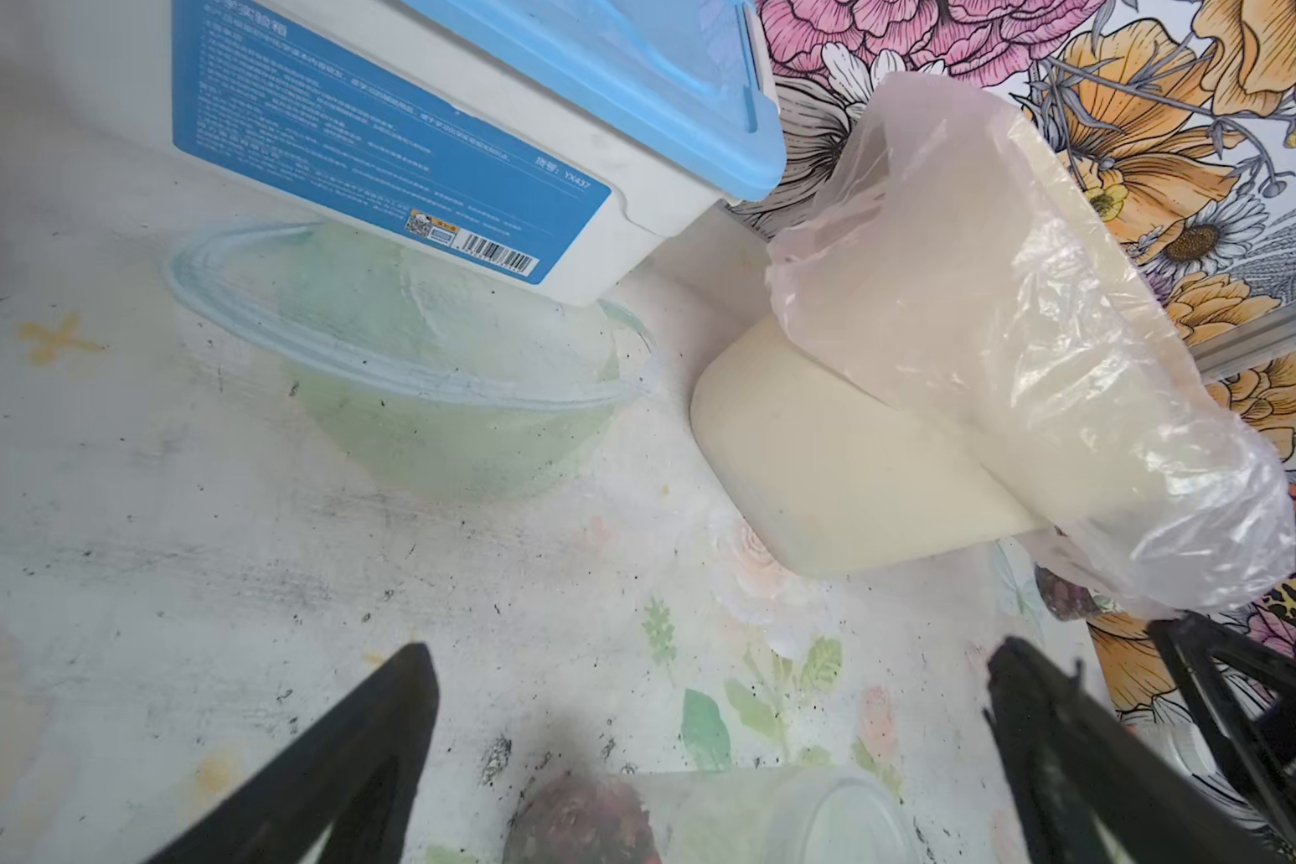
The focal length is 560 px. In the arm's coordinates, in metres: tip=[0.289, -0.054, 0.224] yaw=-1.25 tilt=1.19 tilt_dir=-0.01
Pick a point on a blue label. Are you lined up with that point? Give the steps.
Blue label: pixel (389, 125)
Where the gripper would land if lowered straight down: (391, 739)
Gap right in the picture ≈ -0.088 m
Gap up in the picture ≈ 0.217 m
Picture right, in the arm's axes = (cos(yaw), sin(yaw)) = (cos(-1.25), sin(-1.25)) = (0.315, -0.949)
Picture up, in the arm's axes = (-sin(yaw), cos(yaw)) = (0.949, 0.315)
Move = gap right · picture right + gap up · picture up = -0.088 · (0.315, -0.949) + 0.217 · (0.949, 0.315) = (0.178, 0.152) m
Goal = tip + move = (0.289, -0.054) + (0.178, 0.152) = (0.467, 0.098) m
Length of the move = √(0.178² + 0.152²) = 0.234 m
Lined up (within 0.02 m)? 0.234 ≥ 0.02, so no
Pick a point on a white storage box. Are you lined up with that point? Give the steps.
White storage box: pixel (657, 209)
Where the gripper would land if lowered straight down: (391, 739)
Gap right in the picture ≈ 0.040 m
Gap up in the picture ≈ 0.231 m
Picture right, in the arm's axes = (cos(yaw), sin(yaw)) = (cos(-1.25), sin(-1.25)) = (0.315, -0.949)
Picture up, in the arm's axes = (-sin(yaw), cos(yaw)) = (0.949, 0.315)
Move = gap right · picture right + gap up · picture up = 0.040 · (0.315, -0.949) + 0.231 · (0.949, 0.315) = (0.232, 0.035) m
Goal = tip + move = (0.289, -0.054) + (0.232, 0.035) = (0.521, -0.019) m
Length of the move = √(0.232² + 0.035²) = 0.235 m
Lined up (within 0.02 m)? 0.235 ≥ 0.02, so no
